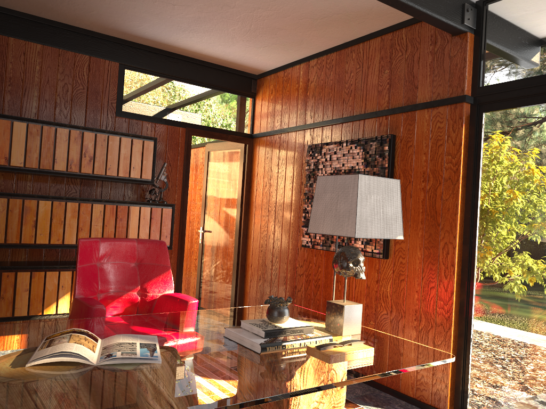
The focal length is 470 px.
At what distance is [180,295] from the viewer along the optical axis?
2.80 m

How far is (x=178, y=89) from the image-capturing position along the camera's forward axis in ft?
14.3

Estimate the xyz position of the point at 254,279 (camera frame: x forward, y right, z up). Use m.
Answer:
(4.64, -0.18, -0.74)

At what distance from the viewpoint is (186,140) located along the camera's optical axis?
4.40 m

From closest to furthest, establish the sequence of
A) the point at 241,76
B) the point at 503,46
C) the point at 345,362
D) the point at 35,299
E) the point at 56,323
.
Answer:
the point at 345,362 → the point at 56,323 → the point at 503,46 → the point at 35,299 → the point at 241,76

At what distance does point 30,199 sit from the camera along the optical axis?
3.36 metres

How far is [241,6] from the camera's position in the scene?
323 centimetres

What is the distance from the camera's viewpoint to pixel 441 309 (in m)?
2.94

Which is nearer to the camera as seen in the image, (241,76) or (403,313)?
(403,313)

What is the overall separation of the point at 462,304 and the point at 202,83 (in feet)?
9.85

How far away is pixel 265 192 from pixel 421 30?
205cm

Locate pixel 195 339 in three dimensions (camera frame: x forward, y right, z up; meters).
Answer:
(1.94, -0.32, -0.56)

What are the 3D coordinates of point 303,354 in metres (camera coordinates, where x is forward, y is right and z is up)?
(1.82, 0.12, -0.58)

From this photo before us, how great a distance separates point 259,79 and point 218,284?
85.6 inches

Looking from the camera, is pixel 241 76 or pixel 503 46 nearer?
pixel 503 46

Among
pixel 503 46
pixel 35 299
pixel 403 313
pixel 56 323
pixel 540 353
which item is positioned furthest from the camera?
pixel 35 299

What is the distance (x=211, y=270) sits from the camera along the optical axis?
5110mm

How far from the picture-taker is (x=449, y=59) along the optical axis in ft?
9.85

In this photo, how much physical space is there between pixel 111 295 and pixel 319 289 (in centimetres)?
167

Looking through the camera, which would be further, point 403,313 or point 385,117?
point 385,117

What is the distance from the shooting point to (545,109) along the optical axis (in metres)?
2.59

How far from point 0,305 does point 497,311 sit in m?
3.23

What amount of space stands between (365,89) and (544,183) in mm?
1489
